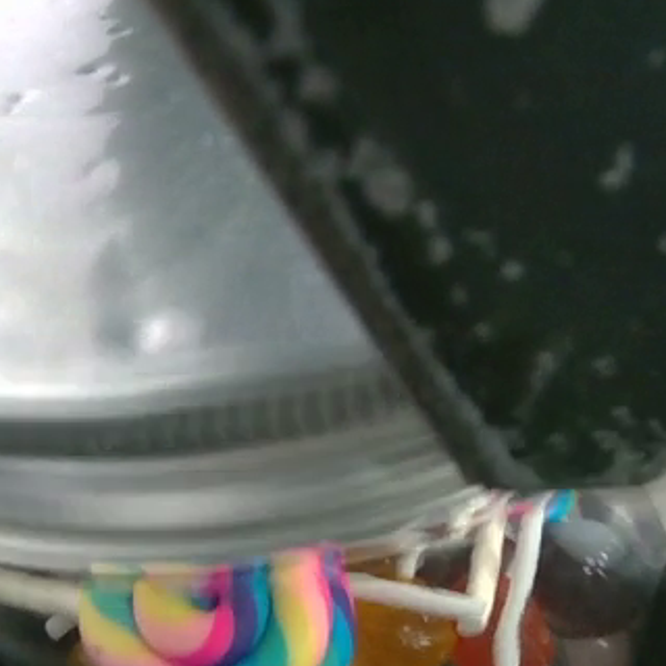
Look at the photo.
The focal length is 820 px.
how much to nudge the hand left or right for the metal lid
Answer: left: 0.7 in
From where this photo was taken, how far away is the metal lid?
Answer: 1.9 in
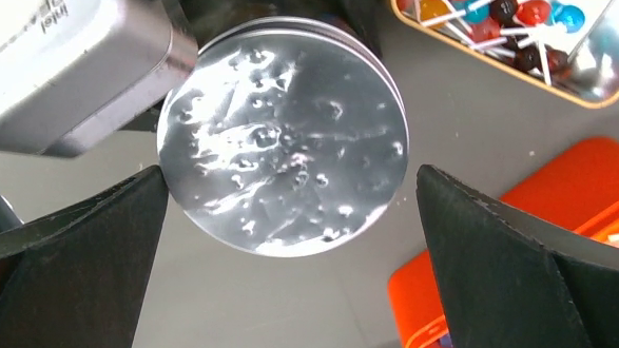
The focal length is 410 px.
how much to nudge the hand left or right for the metal lid
Answer: left: 0.1 in
From where this photo was taken, how far away is the metal lid?
Answer: 5.3 in
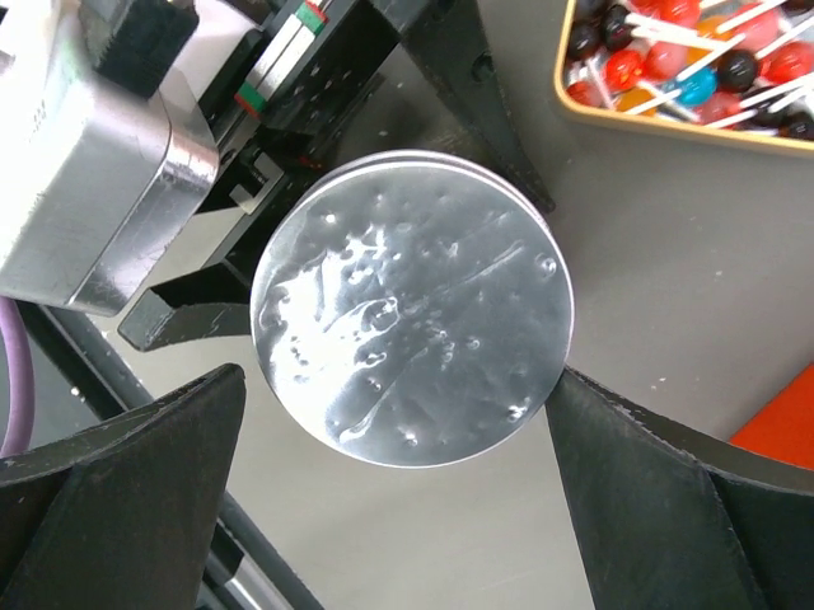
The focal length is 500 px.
how much to nudge the hand left or right for the metal lid
Answer: right: 0.2 in
From where this photo was taken, how far away is the metal lid?
Answer: 5.1 in
